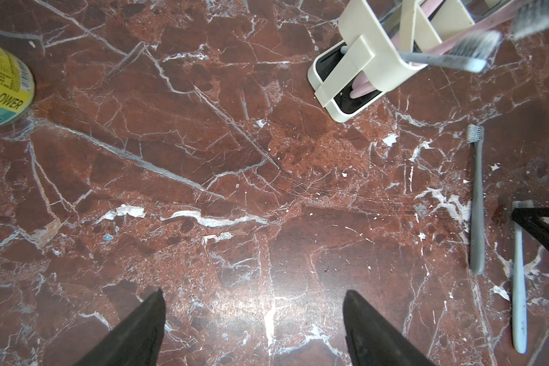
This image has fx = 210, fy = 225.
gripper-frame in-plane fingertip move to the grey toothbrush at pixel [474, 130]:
30.0 cm to the right, then 2.2 cm up
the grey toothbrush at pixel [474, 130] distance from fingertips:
37.2 cm
